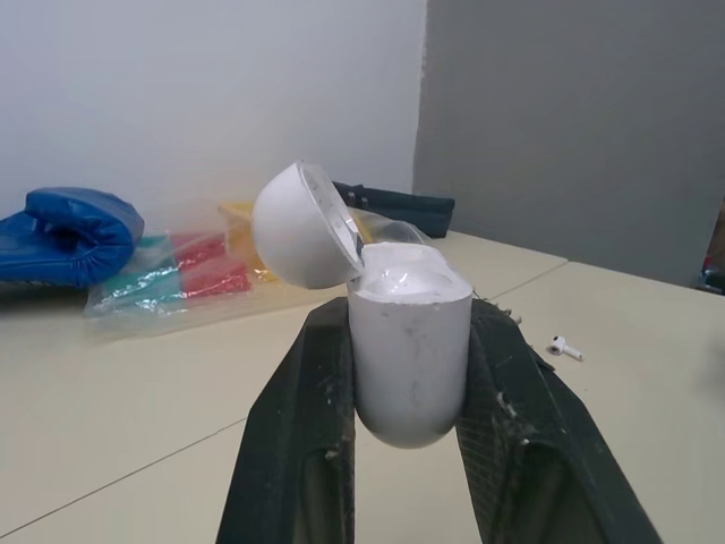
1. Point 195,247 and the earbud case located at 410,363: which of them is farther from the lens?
point 195,247
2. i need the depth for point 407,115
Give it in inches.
around 35.6 inches
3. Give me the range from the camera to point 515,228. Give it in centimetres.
around 84.1 centimetres
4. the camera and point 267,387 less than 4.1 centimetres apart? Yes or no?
no
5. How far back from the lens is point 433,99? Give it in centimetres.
around 89.7 centimetres
